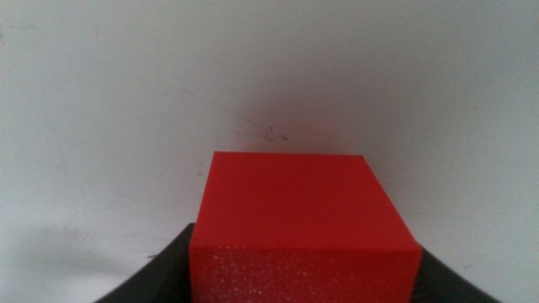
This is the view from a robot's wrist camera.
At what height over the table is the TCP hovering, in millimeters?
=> 18 millimetres
